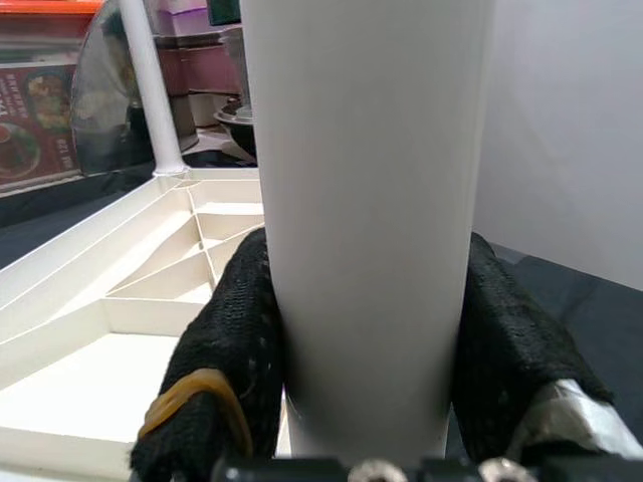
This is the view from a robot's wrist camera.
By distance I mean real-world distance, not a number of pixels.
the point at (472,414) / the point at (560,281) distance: 34.6 centimetres
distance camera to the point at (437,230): 5.8 centimetres
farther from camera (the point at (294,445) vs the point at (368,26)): the point at (294,445)
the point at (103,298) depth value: 28.7 centimetres
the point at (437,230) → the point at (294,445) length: 5.5 centimetres
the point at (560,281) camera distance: 35.7 centimetres
